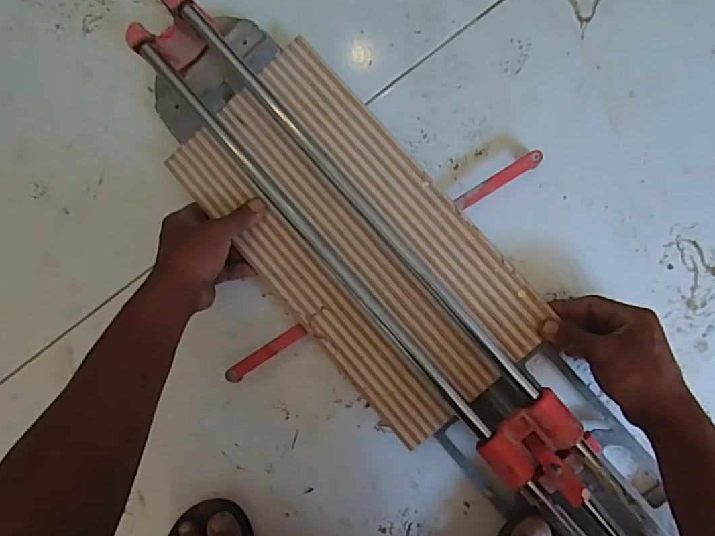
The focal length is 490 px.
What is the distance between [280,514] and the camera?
0.532 meters

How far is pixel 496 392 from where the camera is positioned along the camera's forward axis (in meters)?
0.497

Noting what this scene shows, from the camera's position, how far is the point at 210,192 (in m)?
0.521

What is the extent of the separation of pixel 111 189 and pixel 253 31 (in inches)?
9.56

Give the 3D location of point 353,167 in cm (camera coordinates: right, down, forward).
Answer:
(-0.3, -10.4, 51.0)

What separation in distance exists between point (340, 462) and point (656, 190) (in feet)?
1.429

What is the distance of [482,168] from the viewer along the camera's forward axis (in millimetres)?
521

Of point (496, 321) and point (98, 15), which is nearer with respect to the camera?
point (496, 321)

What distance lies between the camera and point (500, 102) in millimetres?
524

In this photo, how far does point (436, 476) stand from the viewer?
1.700ft

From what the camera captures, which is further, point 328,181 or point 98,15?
point 98,15

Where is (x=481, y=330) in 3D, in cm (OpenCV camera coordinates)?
(12.4, 6.2, 48.5)

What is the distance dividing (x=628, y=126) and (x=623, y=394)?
0.275 metres

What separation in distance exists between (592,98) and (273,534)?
57.4 centimetres

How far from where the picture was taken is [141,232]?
60.0 cm

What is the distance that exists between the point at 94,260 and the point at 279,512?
0.356m

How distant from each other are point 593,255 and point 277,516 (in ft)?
1.431

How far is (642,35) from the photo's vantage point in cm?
50.2

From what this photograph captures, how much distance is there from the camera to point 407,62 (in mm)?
535

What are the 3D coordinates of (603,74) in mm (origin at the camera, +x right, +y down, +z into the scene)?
(257, -201, 510)
